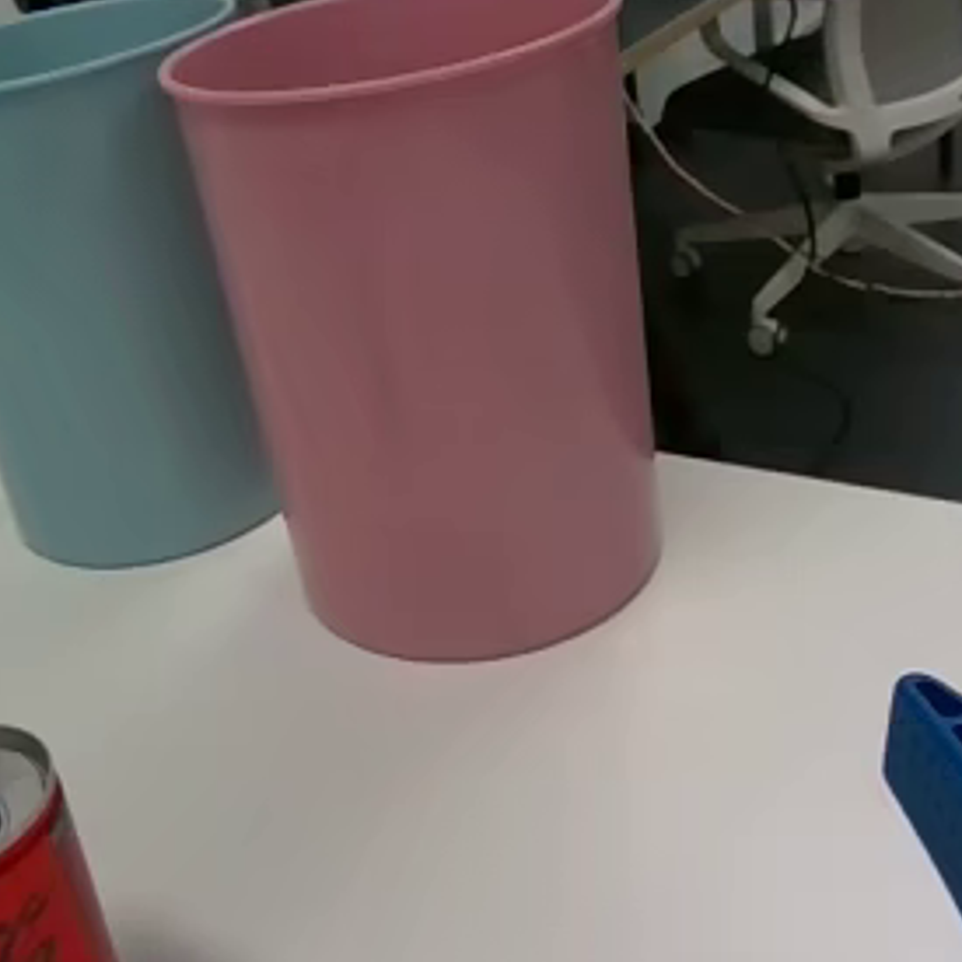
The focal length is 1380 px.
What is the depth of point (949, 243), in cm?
276.2
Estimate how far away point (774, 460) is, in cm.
221.5
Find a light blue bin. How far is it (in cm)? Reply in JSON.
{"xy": [54, 204], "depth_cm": 53.9}
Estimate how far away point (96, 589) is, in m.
0.600
